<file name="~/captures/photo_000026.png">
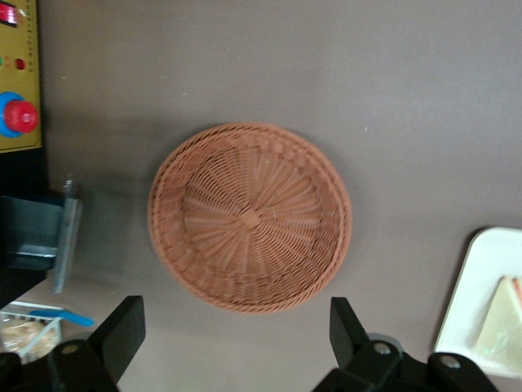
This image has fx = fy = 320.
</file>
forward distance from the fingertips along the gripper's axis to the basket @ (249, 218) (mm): 326
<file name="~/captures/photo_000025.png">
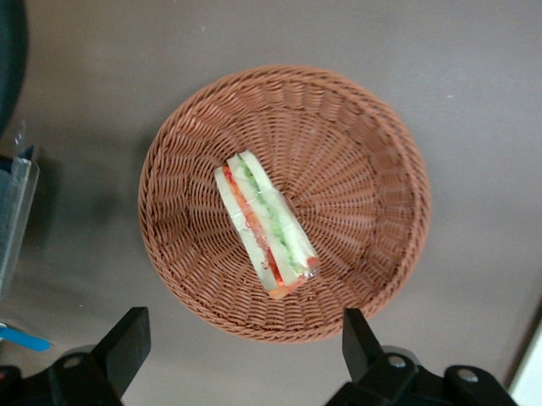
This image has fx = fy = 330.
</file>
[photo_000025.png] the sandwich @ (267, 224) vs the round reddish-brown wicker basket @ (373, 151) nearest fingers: sandwich
